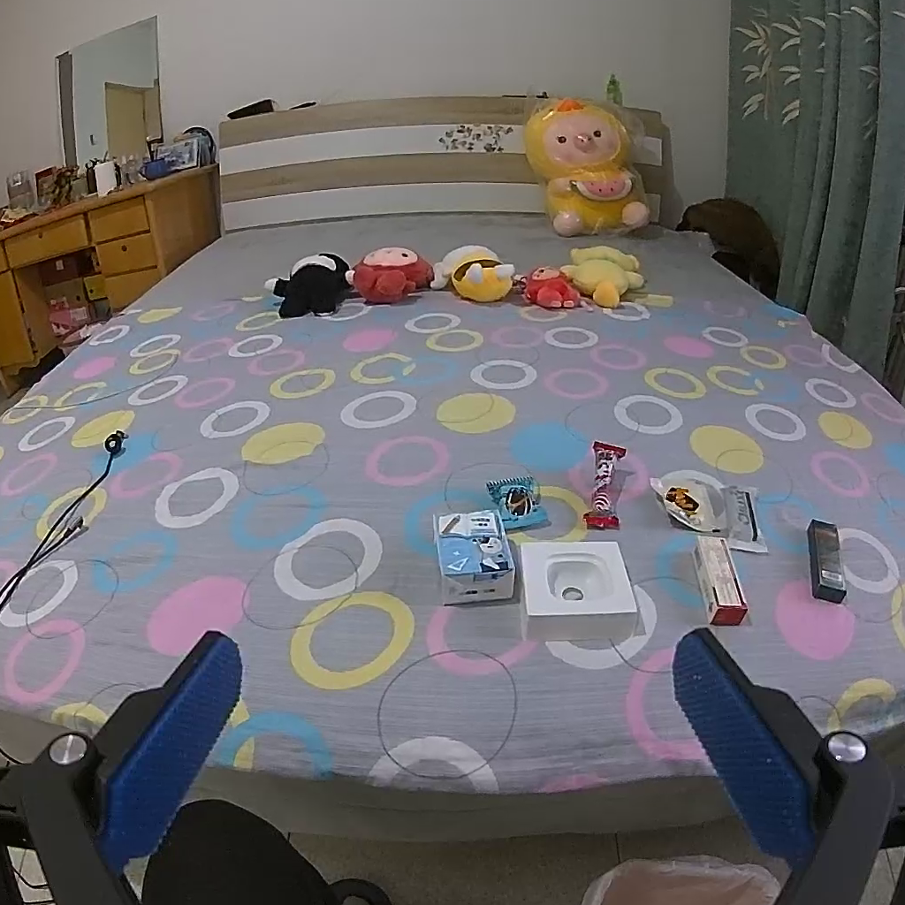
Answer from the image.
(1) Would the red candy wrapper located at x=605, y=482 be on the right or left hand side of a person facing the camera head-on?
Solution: Left.
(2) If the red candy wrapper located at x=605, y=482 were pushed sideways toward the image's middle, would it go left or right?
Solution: Left.
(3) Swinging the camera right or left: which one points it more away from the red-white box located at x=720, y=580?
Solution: Left.
